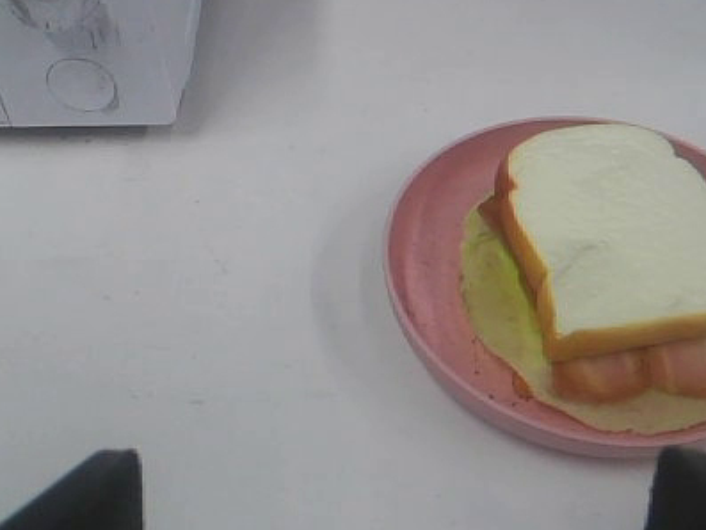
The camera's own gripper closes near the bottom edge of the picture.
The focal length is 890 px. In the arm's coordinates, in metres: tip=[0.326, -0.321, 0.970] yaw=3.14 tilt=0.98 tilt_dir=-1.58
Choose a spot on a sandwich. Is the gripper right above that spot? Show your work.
Sandwich: pixel (614, 281)
Where the gripper would land: below the image
Offset right in the image ≈ 0.105 m
Offset up in the image ≈ 0.186 m
Image right, in the arm's axes = (cos(yaw), sin(yaw)) = (cos(3.14), sin(3.14)) = (-1.000, 0.002)
Image up, in the arm's axes = (-sin(yaw), cos(yaw)) = (-0.002, -1.000)
Move = offset right * image right + offset up * image up = 0.105 * (-1.000, 0.002) + 0.186 * (-0.002, -1.000) = (-0.105, -0.186) m
Target = tip + move = (0.326, -0.321) + (-0.105, -0.186) = (0.221, -0.507) m
Length of the move = sqrt((-0.105)^2 + (-0.186)^2) = 0.214 m
Lined up (within 0.02 m)? 0.214 >= 0.02, so no
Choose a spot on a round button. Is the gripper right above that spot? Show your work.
Round button: pixel (80, 84)
Where the gripper would land: below the image
Offset right in the image ≈ -0.162 m
Offset up in the image ≈ 0.326 m
Image right, in the arm's axes = (cos(yaw), sin(yaw)) = (cos(3.14), sin(3.14)) = (-1.000, 0.002)
Image up, in the arm's axes = (-sin(yaw), cos(yaw)) = (-0.002, -1.000)
Move = offset right * image right + offset up * image up = -0.162 * (-1.000, 0.002) + 0.326 * (-0.002, -1.000) = (0.161, -0.326) m
Target = tip + move = (0.326, -0.321) + (0.161, -0.326) = (0.487, -0.647) m
Length of the move = sqrt(0.161^2 + (-0.326)^2) = 0.364 m
Lined up (within 0.02 m)? 0.364 >= 0.02, so no
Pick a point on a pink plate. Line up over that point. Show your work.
Pink plate: pixel (427, 214)
Where the gripper would land: below the image
Offset right in the image ≈ 0.025 m
Offset up in the image ≈ 0.259 m
Image right, in the arm's axes = (cos(yaw), sin(yaw)) = (cos(3.14), sin(3.14)) = (-1.000, 0.002)
Image up, in the arm's axes = (-sin(yaw), cos(yaw)) = (-0.002, -1.000)
Move = offset right * image right + offset up * image up = 0.025 * (-1.000, 0.002) + 0.259 * (-0.002, -1.000) = (-0.026, -0.259) m
Target = tip + move = (0.326, -0.321) + (-0.026, -0.259) = (0.300, -0.580) m
Length of the move = sqrt((-0.026)^2 + (-0.259)^2) = 0.260 m
Lined up before moving (within 0.02 m)? 0.260 >= 0.02, so no
